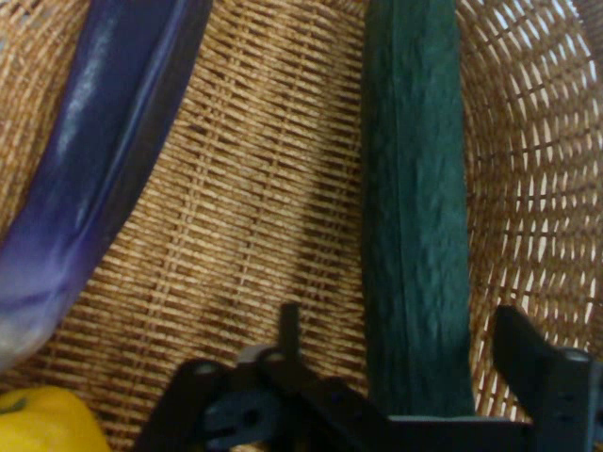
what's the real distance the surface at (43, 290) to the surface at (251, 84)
Approx. 4.6 in

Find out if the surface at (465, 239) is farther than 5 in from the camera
Yes

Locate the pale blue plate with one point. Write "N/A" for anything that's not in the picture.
N/A

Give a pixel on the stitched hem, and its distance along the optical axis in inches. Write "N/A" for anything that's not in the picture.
N/A

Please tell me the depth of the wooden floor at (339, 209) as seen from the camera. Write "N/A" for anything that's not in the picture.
N/A

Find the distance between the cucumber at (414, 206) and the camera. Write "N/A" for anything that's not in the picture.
Approx. 7.8 in

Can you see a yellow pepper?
Yes

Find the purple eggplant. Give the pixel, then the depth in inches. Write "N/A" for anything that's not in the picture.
(93, 160), 8.0 in

